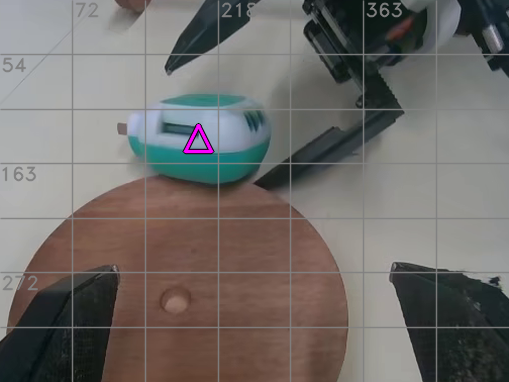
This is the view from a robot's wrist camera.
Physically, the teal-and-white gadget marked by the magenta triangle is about 2.9 inches in length.
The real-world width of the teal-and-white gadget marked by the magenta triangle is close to 1.7 inches.
